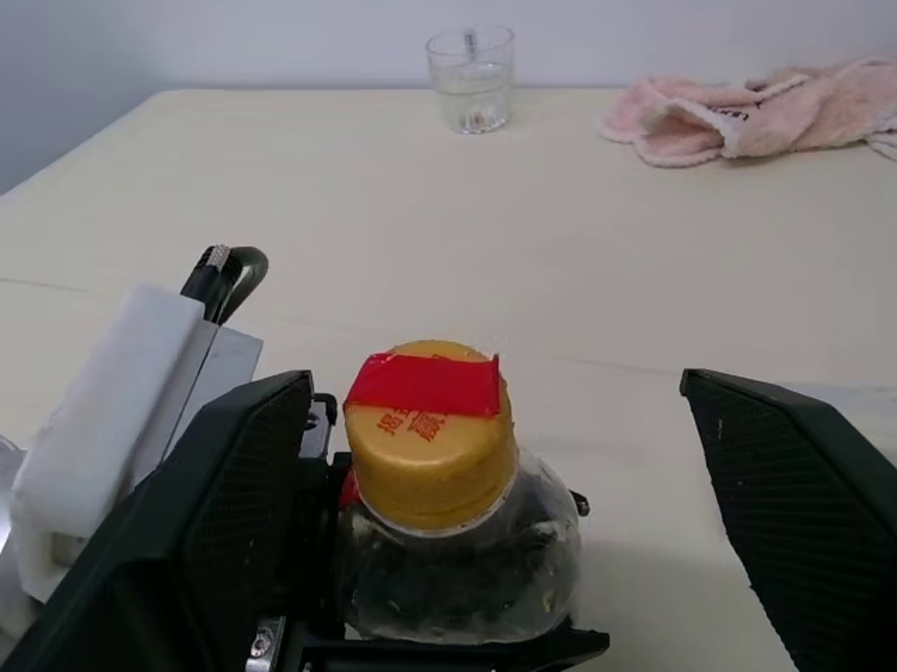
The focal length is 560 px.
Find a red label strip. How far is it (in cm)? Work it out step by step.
Location: (394, 381)
Edges: (355, 382), (500, 386)
Size in pixels = sqrt((500 - 355)^2 + (386 - 382)^2) = 145 px
True size: about 2.8 cm
Depth = focal length * true size / size in pixels = 560 * 2.8 / 145 = 10.8 cm
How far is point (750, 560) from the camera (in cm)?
8.1
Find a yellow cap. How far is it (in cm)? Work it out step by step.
Location: (430, 469)
Edges: (356, 473), (515, 447)
Size in pixels = sqrt((515 - 356)^2 + (473 - 447)^2) = 161 px
True size: about 2.9 cm
Depth = focal length * true size / size in pixels = 560 * 2.9 / 161 = 10.1 cm
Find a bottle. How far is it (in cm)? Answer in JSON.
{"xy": [459, 538], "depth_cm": 10.7}
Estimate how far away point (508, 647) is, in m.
0.125
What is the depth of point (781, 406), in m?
0.076
